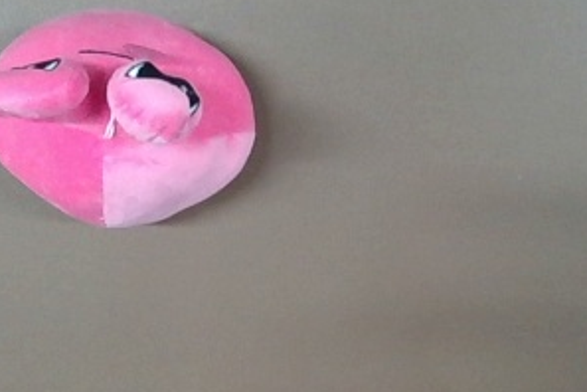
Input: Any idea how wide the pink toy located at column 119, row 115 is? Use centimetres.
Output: 16.7 cm.
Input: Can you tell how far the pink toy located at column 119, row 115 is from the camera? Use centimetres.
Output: 43.4 cm.
